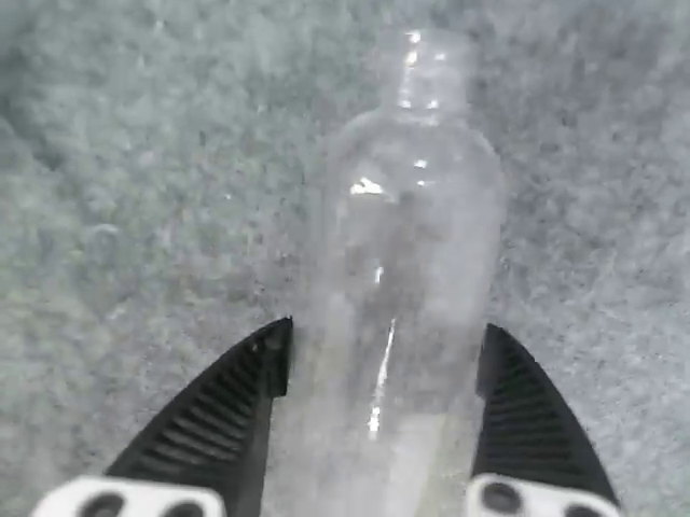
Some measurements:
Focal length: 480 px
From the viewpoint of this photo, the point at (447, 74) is 12 cm away.
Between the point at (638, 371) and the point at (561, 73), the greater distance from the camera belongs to the point at (638, 371).
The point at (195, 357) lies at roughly 14 cm from the camera.
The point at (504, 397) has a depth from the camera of 10 cm.
